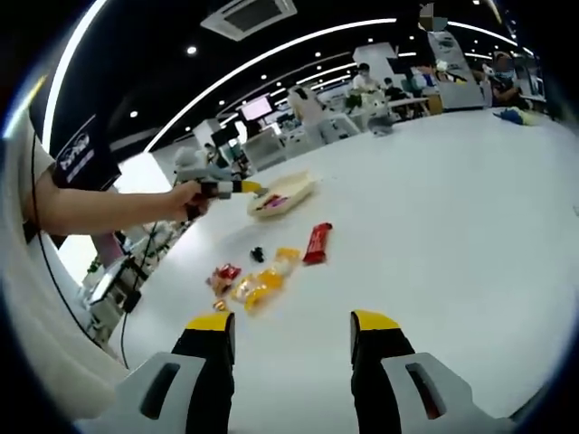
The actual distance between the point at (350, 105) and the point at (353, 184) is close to 295.6 cm.
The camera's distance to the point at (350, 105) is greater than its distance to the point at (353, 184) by 215.6 cm.
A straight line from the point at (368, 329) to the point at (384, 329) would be 0.8 cm long.
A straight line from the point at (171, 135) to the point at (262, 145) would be 461.0 cm long.
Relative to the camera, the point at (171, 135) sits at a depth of 464.5 cm.
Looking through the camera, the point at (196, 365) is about 5.2 cm away.
